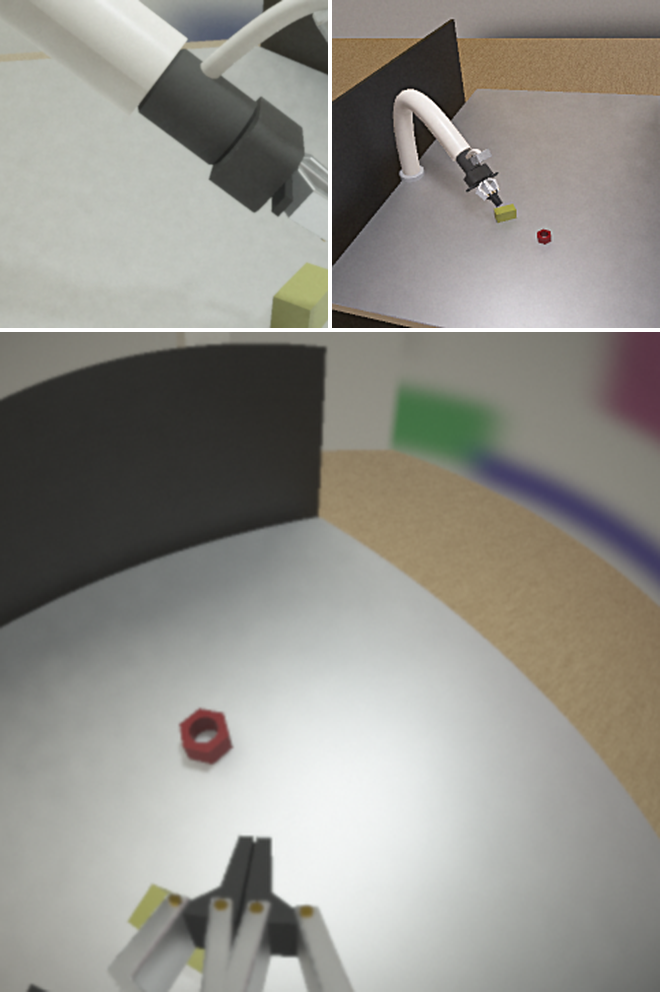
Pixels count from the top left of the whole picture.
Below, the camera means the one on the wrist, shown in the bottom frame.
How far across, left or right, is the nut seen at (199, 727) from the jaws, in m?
left 0.07 metres
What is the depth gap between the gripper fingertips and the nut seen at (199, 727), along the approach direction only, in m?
0.15 metres
